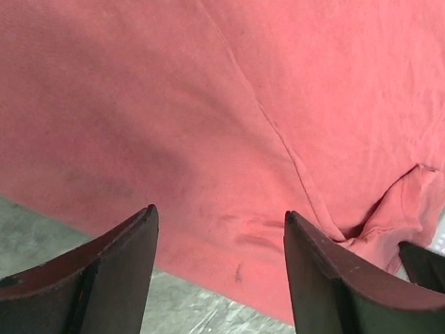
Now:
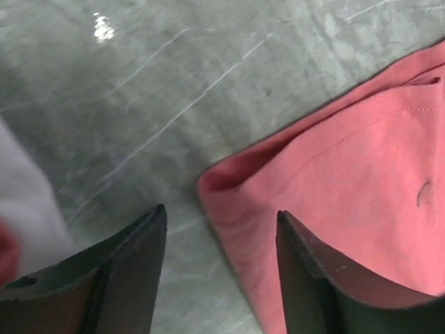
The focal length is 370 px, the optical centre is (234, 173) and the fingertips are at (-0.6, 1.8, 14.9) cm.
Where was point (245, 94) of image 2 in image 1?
out of view
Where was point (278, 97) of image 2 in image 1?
out of view
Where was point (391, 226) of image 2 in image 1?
[121, 19]
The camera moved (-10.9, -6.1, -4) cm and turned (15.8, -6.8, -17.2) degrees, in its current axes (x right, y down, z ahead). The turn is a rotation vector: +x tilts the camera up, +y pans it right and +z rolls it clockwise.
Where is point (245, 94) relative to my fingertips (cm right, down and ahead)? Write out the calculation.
In image 1: out of view, so can't triangulate
Depth ~ 15.1 cm
Right of the camera = (x - centre x) * depth / focal length = (245 - 234) * 15.1 / 370 = 0.4 cm
Down from the camera = (y - centre y) * depth / focal length = (94 - 173) * 15.1 / 370 = -3.2 cm
From the fingertips = (right, down, depth) - fingertips = (0.4, -3.2, 15.1) - (-0.6, 1.8, 14.9) = (1.0, -5.0, 0.2) cm
If I closed now, would that point be between the fingertips? no
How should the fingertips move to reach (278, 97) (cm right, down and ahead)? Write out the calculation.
In image 1: out of view, so can't triangulate
Depth ~ 15.8 cm
Right of the camera = (x - centre x) * depth / focal length = (278 - 234) * 15.8 / 370 = 1.9 cm
Down from the camera = (y - centre y) * depth / focal length = (97 - 173) * 15.8 / 370 = -3.2 cm
From the fingertips = (right, down, depth) - fingertips = (1.9, -3.2, 15.8) - (-0.6, 1.8, 14.9) = (2.5, -5.0, 0.9) cm
If I closed now, would that point be between the fingertips? no
